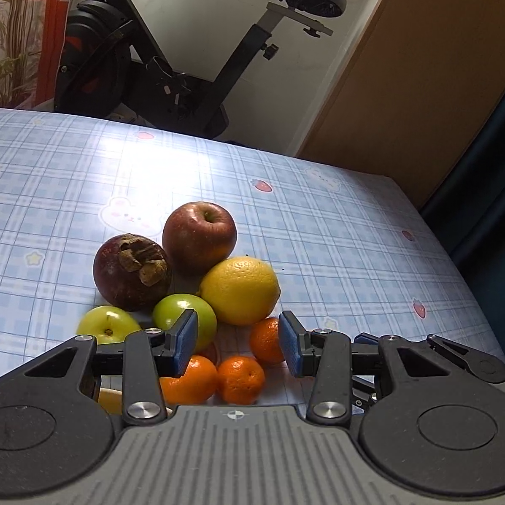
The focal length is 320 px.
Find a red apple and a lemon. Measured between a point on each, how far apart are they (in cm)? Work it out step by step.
Red apple: pixel (199, 233), depth ≈ 24.7 cm
Lemon: pixel (241, 288), depth ≈ 23.2 cm
Gap in the image plane ≈ 5.3 cm
Depth gap = 24.7 - 23.2 = 1.5 cm
Distance = √(gap in the image plane² + depth gap²) = √(5.3² + 1.5²) = 5.5 cm
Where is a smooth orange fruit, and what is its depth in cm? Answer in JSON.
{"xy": [241, 378], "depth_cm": 20.5}
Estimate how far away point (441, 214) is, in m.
0.620
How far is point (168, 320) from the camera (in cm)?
20.6
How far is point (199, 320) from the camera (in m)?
0.212
